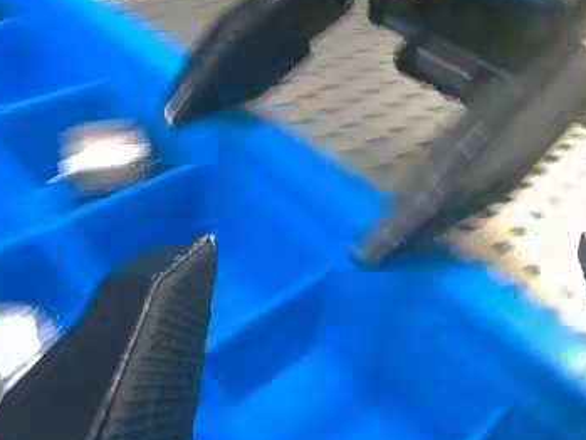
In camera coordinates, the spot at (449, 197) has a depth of 142 millimetres.
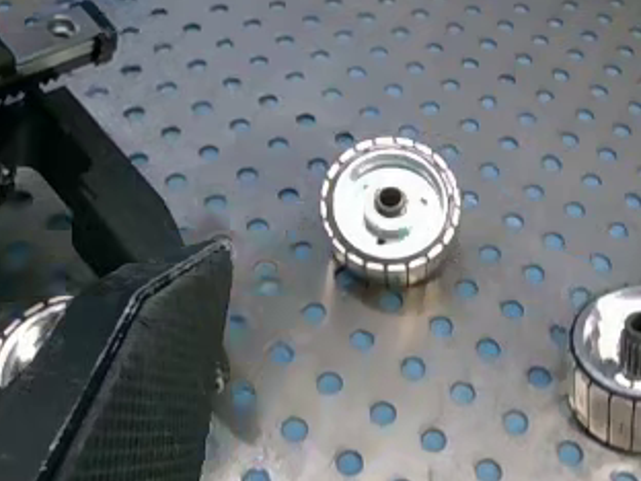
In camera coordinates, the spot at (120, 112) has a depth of 268 millimetres.
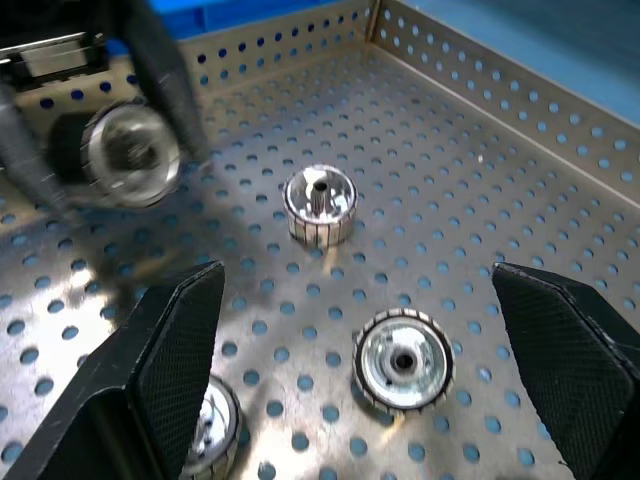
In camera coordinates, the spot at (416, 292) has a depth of 191 millimetres.
